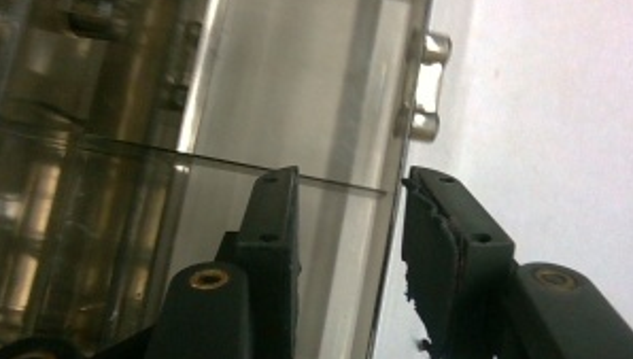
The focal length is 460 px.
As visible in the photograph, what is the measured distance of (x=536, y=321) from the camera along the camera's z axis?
6.4 cm

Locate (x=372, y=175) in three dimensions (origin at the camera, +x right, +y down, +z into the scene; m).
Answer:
(0.023, -0.002, 0.187)

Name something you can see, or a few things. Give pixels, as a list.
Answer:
- small metal knob (430, 86)

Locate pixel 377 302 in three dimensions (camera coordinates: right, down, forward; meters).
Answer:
(0.024, 0.049, 0.181)

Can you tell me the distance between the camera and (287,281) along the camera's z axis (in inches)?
3.15

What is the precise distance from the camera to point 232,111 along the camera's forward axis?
0.193m

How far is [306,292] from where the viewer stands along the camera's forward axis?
0.182 meters

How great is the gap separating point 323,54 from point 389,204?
6.9cm

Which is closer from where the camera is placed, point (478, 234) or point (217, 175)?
point (478, 234)

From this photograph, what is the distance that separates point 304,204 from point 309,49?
0.214 feet

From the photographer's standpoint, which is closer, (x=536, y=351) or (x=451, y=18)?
(x=536, y=351)

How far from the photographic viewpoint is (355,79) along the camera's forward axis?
193mm

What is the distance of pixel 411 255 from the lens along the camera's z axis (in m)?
0.101

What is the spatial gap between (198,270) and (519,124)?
156 millimetres

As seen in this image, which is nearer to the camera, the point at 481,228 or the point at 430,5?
the point at 481,228

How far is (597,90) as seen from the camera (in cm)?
18.9

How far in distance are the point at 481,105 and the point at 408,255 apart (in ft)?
0.355

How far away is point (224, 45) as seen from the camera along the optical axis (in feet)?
0.645
